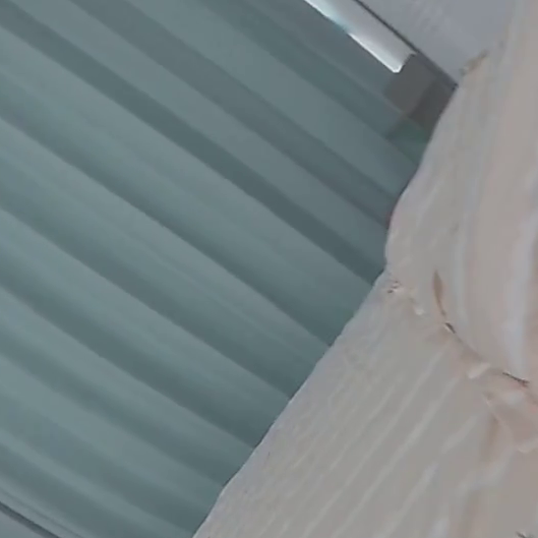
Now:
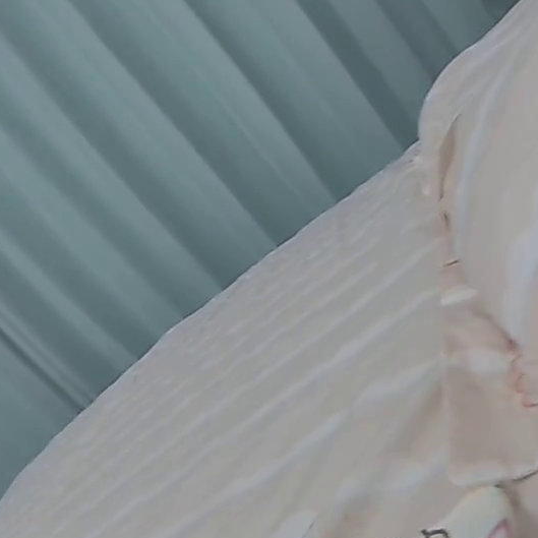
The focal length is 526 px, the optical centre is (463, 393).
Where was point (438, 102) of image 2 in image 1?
[399, 243]
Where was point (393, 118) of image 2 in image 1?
[349, 259]
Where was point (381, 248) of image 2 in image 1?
[401, 362]
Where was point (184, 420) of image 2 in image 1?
[293, 535]
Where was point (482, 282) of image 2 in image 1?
[492, 356]
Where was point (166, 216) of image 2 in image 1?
[182, 398]
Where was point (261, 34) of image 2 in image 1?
[219, 223]
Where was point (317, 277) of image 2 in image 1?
[355, 400]
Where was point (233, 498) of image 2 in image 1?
out of view
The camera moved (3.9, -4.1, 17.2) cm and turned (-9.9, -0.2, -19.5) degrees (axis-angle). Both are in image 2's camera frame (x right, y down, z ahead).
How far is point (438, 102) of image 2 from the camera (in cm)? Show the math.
Same point in image 1: (399, 243)
Lens distortion: too large to triangulate
Depth by eye ≈ 56.8 cm
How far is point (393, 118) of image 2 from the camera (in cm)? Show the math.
Same point in image 1: (349, 259)
Lens distortion: too large to triangulate
Depth by eye ≈ 121.8 cm
